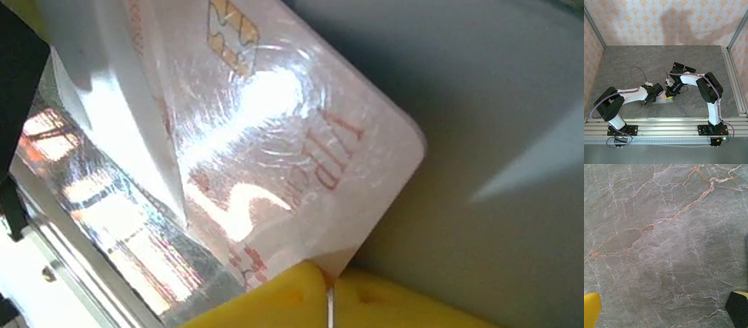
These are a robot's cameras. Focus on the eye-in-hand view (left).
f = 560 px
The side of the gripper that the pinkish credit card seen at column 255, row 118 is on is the left.
